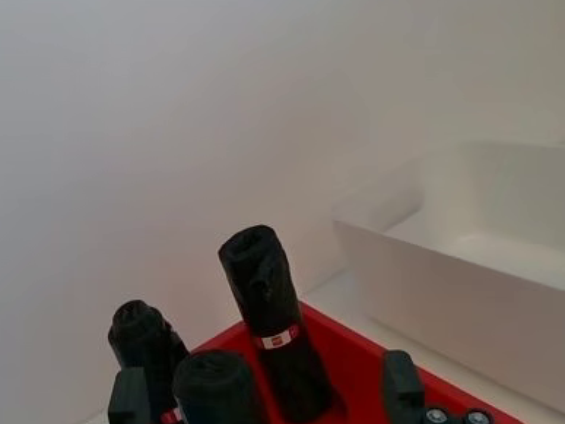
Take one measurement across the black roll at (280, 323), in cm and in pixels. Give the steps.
Real size ≈ 3.8 cm
Edges: (252, 335), (301, 316)
Apparent size = √((301 - 252)² + (335 - 316)²) = 53 px
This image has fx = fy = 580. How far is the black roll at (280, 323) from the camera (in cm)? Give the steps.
Depth = focal length × real size / apparent size = 580 × 3.8 / 53 = 41.6 cm
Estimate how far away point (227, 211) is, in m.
0.567
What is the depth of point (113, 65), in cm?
48.9
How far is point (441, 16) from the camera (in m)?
0.662
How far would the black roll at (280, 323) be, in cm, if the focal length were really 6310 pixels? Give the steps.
Depth = focal length × real size / apparent size = 6310 × 3.8 / 53 = 452.4 cm
